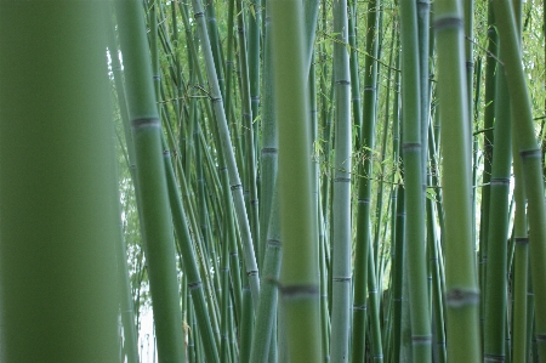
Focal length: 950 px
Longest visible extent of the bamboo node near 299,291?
around 0.07 m
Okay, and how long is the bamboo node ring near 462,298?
around 0.06 m
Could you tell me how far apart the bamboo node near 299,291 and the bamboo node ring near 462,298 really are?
around 0.37 m
